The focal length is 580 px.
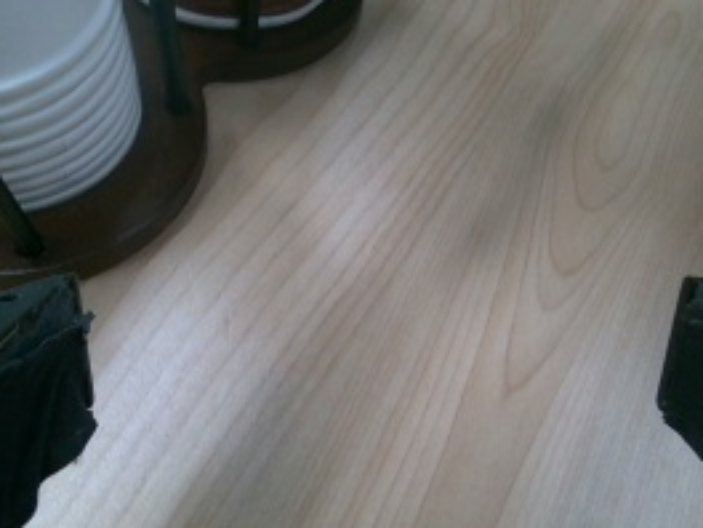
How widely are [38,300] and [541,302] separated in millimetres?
151

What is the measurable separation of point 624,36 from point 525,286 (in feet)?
0.445

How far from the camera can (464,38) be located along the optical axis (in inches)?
9.36

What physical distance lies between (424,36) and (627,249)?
112 mm

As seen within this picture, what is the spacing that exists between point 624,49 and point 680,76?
0.97 inches

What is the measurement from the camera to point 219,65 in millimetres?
202

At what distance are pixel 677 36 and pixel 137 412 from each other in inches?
10.33

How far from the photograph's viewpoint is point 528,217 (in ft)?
0.658

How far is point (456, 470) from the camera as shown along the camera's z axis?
0.515 feet

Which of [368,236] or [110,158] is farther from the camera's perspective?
[368,236]

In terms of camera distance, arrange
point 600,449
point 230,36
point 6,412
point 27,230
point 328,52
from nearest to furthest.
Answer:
point 6,412
point 27,230
point 600,449
point 230,36
point 328,52

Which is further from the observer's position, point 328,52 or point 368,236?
point 328,52

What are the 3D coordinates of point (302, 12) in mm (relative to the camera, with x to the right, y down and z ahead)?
(-18, -89, 207)

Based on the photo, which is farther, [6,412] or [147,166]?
[147,166]

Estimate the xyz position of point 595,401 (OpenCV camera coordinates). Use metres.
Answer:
(0.071, 0.040, 0.173)

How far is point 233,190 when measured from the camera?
18.7 cm

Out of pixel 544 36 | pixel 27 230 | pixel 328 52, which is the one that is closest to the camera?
pixel 27 230

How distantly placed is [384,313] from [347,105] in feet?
0.268

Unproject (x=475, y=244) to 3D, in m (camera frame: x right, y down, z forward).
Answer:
(0.040, -0.006, 0.192)

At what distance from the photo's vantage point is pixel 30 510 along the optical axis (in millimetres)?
71

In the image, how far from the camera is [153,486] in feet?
0.467

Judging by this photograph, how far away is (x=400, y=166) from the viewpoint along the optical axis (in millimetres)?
203

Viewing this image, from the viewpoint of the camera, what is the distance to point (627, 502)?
16.0cm
